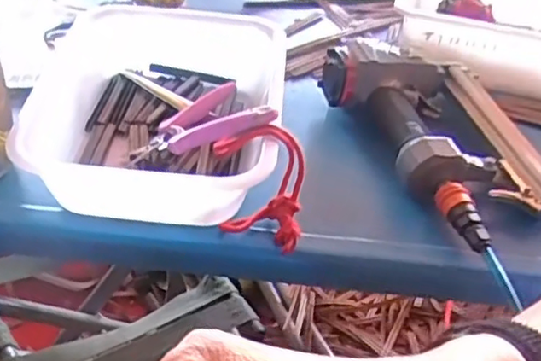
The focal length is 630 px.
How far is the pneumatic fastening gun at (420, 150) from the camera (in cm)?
58.8
